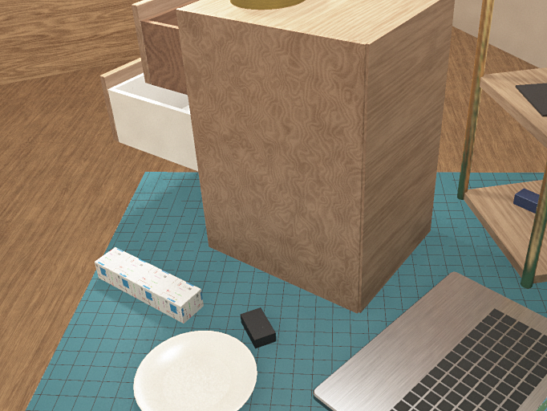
farther item, the block near (258, 327) vs the point at (200, 210):
The point at (200, 210).
farther item, the point at (505, 288) vs the laptop near (462, 368):
The point at (505, 288).
farther item, the point at (172, 95) vs the point at (157, 67):
The point at (172, 95).
the point at (455, 304) camera depth:
37.0 inches.
